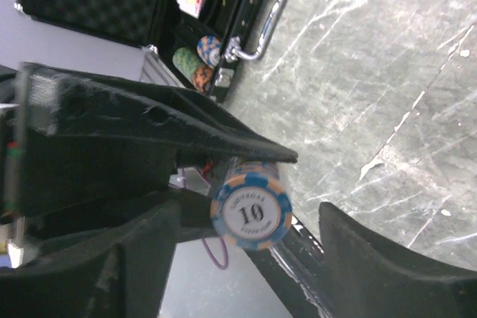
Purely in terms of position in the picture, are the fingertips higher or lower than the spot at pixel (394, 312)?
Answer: higher
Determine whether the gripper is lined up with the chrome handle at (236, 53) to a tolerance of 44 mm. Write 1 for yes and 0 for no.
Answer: 0
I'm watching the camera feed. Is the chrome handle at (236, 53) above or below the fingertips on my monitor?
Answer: above
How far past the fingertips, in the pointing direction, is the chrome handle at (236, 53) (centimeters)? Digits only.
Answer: 31.6
